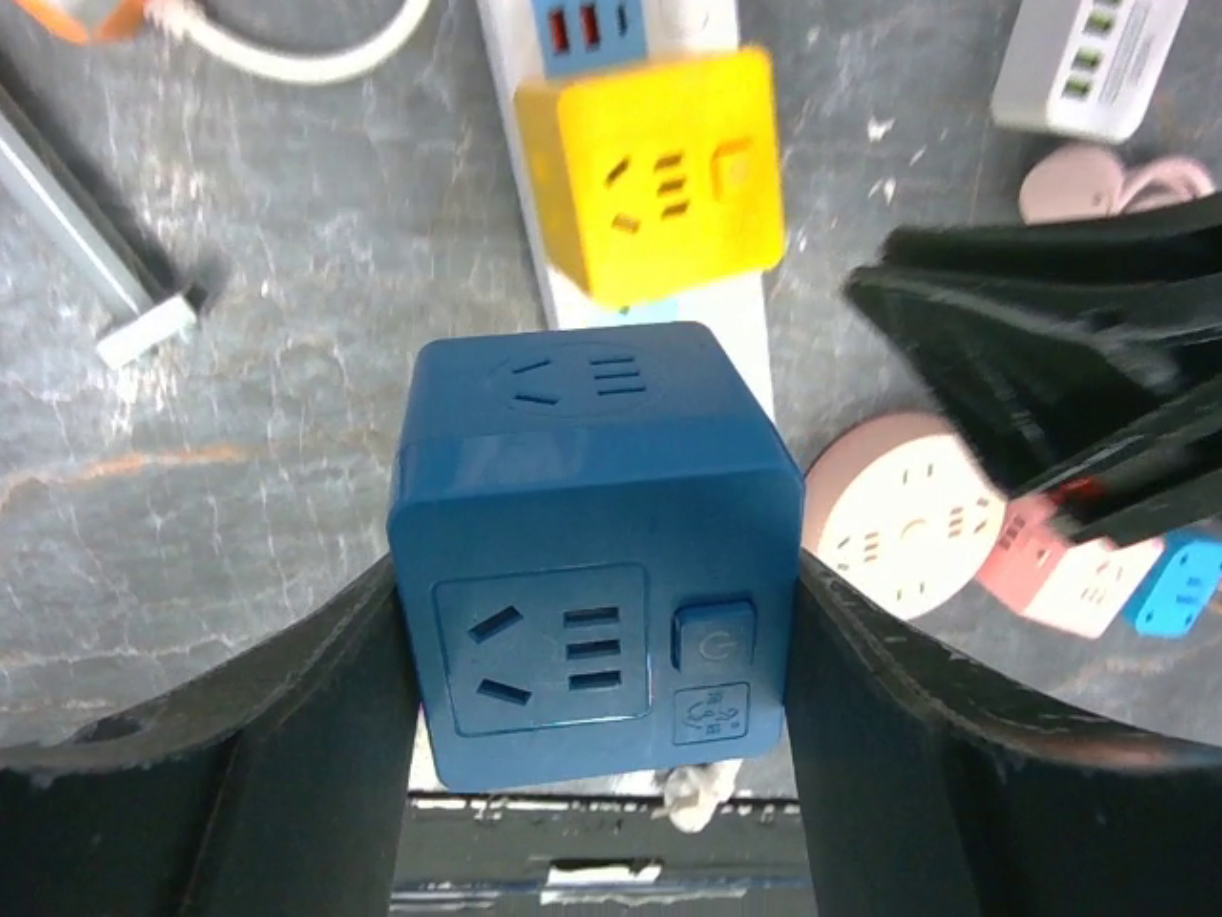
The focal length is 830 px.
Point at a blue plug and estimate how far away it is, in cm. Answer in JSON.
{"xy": [598, 511], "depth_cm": 11.1}
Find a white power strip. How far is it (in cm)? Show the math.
Pixel: (1087, 48)
Endpoints: (1007, 50), (1159, 73)
Span in pixels = √((1159 - 1007)² + (73 - 50)²) = 154 px
Actual span ≈ 5.7 cm
Depth = focal length · actual span / span in pixels = 830 · 5.7 / 154 = 30.7 cm
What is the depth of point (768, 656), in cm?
12.7
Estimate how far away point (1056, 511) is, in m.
0.23
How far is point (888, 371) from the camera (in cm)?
37.7
